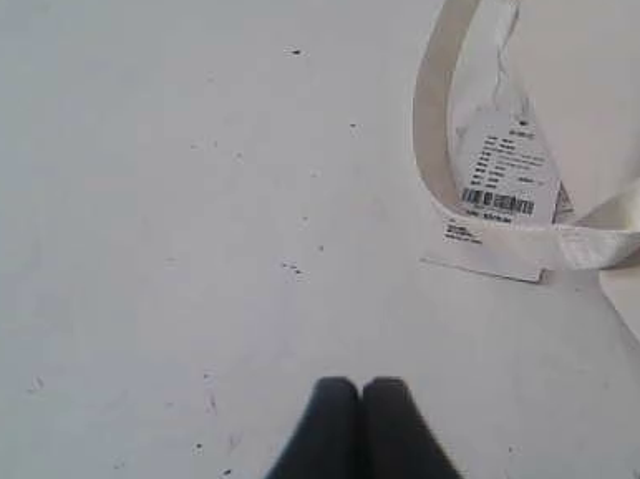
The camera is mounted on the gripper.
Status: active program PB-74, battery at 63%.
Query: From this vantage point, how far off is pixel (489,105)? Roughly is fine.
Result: Roughly 41 centimeters from the viewpoint.
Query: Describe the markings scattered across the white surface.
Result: small dark specks and scuffs
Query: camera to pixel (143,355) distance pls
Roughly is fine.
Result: About 30 centimeters.
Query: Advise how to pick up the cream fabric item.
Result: Pinch the loose strap gently and lift slowly so the attached tags don't snag or tear.
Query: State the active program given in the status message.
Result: PB-74
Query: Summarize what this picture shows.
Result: A dark two-fingered gripper is over a speckled white surface, with a cream fabric item and its printed tags at the upper right.
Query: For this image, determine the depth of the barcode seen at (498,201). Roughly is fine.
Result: 36 centimeters or so.
